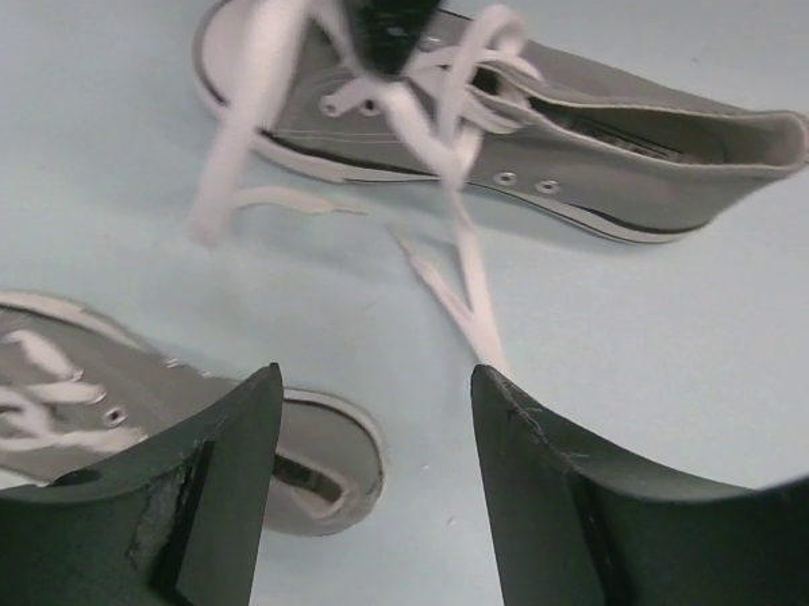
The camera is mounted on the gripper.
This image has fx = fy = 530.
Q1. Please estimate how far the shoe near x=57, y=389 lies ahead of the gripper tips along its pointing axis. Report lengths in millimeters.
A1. About 38 millimeters

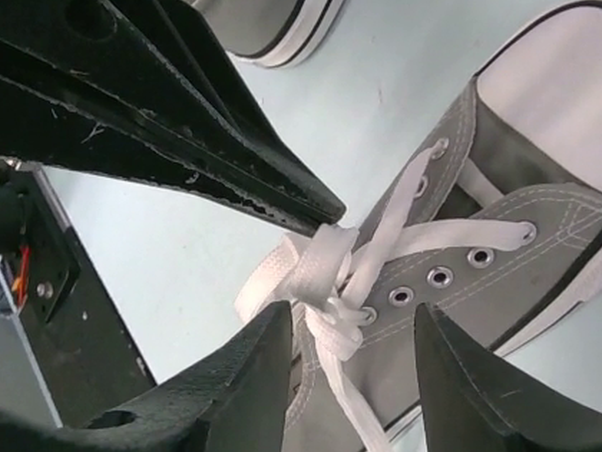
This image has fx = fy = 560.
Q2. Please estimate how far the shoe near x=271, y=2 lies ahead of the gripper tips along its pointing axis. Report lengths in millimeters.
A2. About 187 millimeters

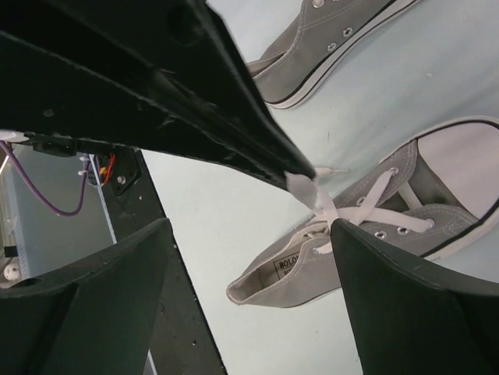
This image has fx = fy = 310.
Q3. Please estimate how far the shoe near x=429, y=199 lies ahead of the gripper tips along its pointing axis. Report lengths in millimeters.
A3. About 54 millimeters

